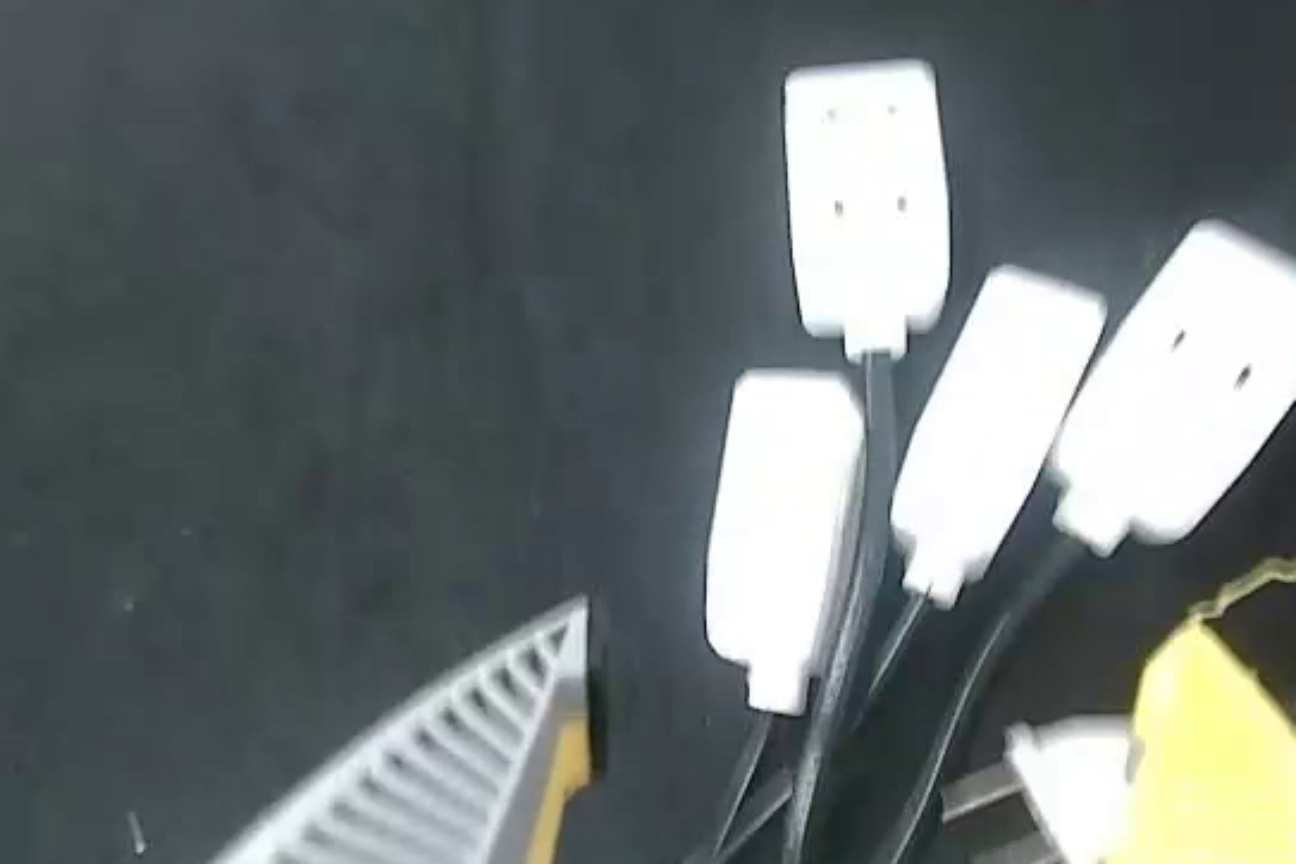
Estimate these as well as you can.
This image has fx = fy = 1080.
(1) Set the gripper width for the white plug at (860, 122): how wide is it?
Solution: Approx. 29 millimetres.
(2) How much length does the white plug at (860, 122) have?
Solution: Approx. 56 millimetres.
